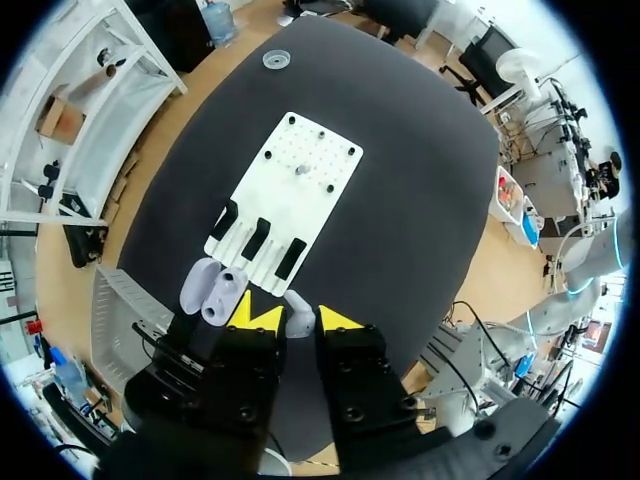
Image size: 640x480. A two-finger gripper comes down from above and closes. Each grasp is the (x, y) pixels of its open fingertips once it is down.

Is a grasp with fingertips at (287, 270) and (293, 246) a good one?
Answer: No

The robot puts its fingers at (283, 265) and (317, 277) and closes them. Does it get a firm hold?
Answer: No

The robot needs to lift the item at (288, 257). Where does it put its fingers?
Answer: [[279, 251], [302, 264]]

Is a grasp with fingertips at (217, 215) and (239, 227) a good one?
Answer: Yes

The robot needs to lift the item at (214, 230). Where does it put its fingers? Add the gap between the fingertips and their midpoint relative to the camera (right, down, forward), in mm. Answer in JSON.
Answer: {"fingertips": [[218, 214], [238, 228]], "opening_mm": 42, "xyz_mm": [-130, -19, 330]}

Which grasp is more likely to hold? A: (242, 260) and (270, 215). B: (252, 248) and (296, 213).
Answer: A

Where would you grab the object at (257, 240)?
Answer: [[247, 233], [269, 246]]

